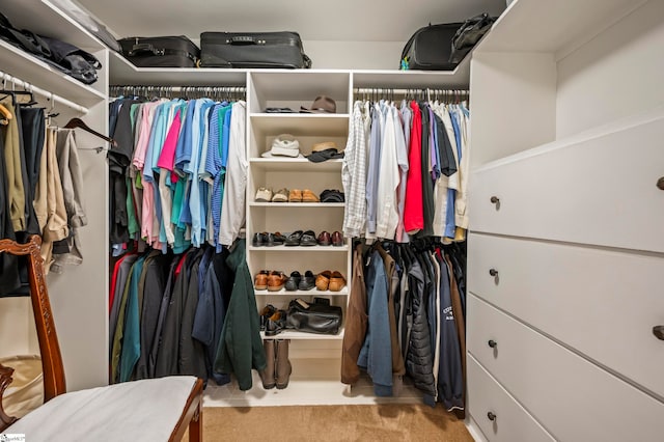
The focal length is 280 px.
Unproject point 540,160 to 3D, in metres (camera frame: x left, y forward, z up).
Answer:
(-0.74, 1.00, 0.22)

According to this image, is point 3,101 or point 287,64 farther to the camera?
point 287,64

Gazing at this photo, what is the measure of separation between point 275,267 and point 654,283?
6.02 feet

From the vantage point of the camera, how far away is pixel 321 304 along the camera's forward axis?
1948 millimetres

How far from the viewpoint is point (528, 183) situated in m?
1.06

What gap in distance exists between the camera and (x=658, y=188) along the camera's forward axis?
0.65 m

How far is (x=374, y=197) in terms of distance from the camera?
61.5 inches

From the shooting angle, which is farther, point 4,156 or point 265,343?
point 265,343

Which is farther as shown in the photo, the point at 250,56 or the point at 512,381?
the point at 250,56

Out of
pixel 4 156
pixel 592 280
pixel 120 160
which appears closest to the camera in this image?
pixel 592 280

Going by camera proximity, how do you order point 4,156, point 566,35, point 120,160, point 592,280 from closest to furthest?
1. point 592,280
2. point 4,156
3. point 566,35
4. point 120,160

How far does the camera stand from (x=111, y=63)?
1610 mm

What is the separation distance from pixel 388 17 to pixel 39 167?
196cm

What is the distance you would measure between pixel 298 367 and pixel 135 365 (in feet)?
3.14

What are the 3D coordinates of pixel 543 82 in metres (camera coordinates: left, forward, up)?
(-1.08, 1.45, 0.71)

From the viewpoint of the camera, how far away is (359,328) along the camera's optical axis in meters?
1.59

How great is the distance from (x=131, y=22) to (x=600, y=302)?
9.07 ft

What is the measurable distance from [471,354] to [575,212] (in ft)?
3.03

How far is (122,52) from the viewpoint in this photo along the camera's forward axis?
170 cm

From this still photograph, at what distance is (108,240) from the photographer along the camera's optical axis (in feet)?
4.85

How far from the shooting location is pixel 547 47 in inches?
54.8

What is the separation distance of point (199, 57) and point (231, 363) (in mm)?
1853

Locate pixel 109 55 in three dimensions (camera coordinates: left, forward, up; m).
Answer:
(1.19, 1.51, 0.88)
